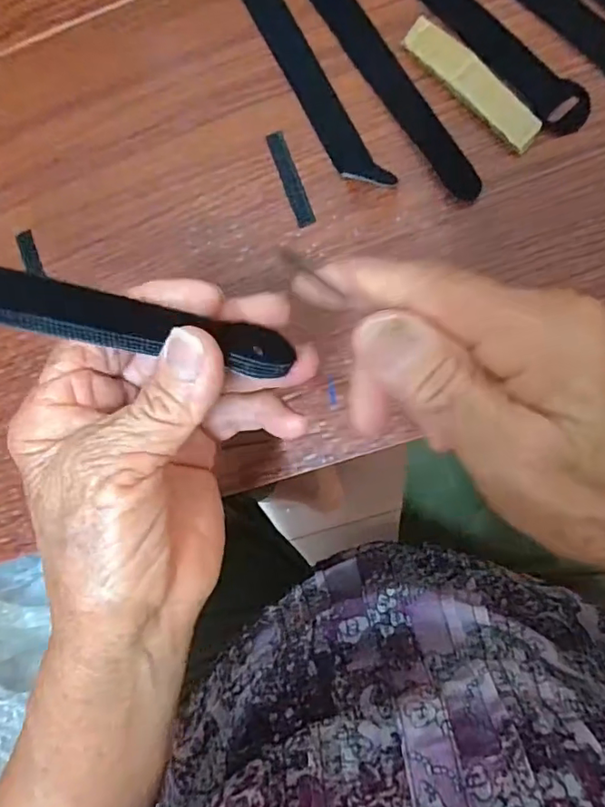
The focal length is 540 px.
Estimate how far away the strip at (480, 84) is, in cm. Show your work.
Edge pixels: (412, 26), (534, 140)
Actual size ≈ 8.5 cm
Size in pixels = sqrt((534 - 412)^2 + (140 - 26)^2) = 167 px
Distance from the camera = focal length * actual size / size in pixels = 540 * 8.5 / 167 = 27.5 cm
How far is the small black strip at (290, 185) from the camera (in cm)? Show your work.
Edge pixels: (272, 133), (308, 226)
Actual size ≈ 5.4 cm
Size in pixels = sqrt((308 - 272)^2 + (226 - 133)^2) = 100 px
Distance from the camera = focal length * actual size / size in pixels = 540 * 5.4 / 100 = 29.2 cm
